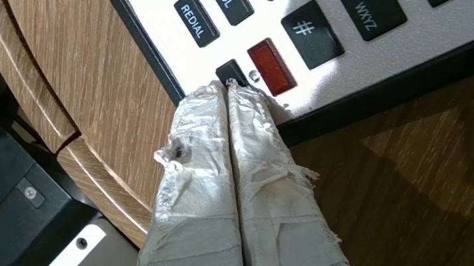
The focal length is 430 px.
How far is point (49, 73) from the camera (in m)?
0.201
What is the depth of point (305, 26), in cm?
10.6
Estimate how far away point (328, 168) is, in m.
0.157
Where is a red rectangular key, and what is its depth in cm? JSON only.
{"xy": [271, 67], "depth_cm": 11.5}
